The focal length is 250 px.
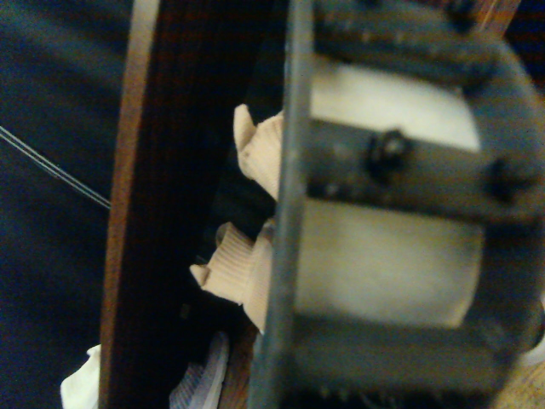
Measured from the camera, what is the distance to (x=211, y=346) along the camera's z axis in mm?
298

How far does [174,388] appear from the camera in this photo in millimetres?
277

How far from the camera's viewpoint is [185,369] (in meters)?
0.287

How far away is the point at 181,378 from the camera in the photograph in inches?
11.10
